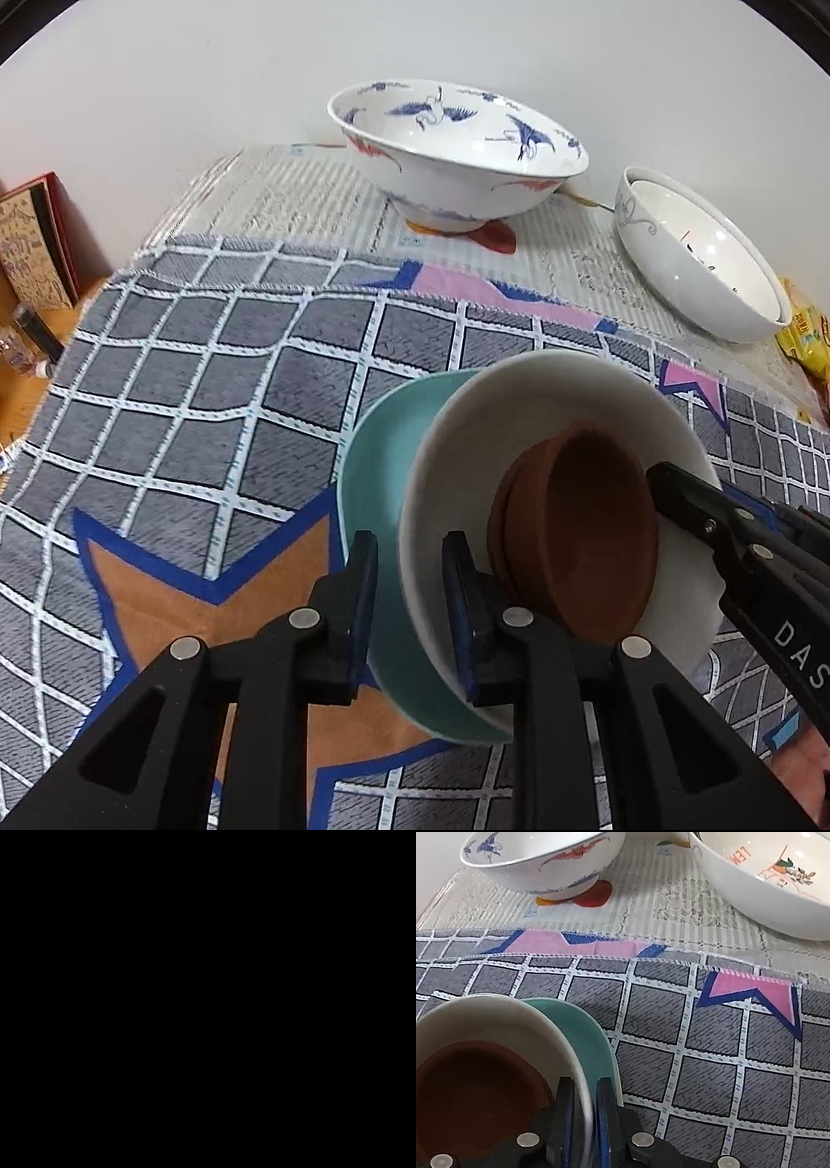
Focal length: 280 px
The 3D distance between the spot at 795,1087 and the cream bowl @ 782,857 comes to 25 cm.
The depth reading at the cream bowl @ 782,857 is 25 cm.
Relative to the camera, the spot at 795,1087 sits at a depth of 15 cm.
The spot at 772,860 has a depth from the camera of 25 cm.
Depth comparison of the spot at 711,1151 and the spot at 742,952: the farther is the spot at 742,952.
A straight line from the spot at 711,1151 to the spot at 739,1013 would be 9 cm long.
